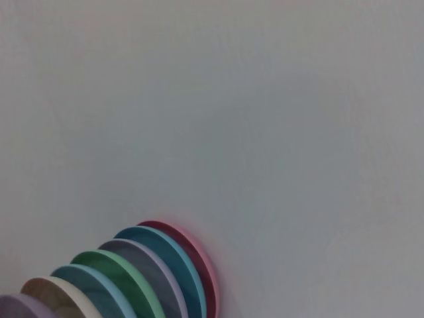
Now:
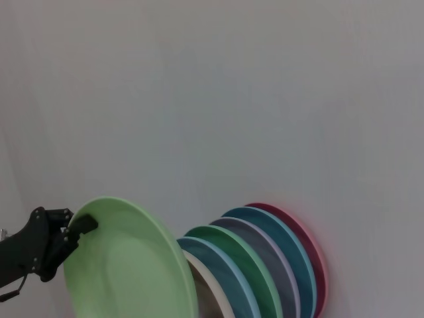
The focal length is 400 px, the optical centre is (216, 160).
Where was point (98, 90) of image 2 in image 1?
out of view
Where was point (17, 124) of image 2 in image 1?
out of view
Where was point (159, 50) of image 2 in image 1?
[35, 65]
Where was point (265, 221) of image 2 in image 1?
[150, 236]
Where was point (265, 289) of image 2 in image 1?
[147, 306]
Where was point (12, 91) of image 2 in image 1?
out of view
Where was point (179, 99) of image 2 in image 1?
[58, 116]
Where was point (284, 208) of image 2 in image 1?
[171, 221]
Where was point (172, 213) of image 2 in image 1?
[60, 237]
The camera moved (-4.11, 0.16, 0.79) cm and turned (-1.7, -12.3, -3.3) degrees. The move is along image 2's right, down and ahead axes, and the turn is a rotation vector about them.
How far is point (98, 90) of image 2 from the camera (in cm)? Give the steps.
Same point in image 1: out of view, so can't triangulate
Estimated depth ≈ 85.5 cm
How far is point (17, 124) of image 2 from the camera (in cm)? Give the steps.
Same point in image 1: out of view, so can't triangulate
Estimated depth ≈ 121.5 cm
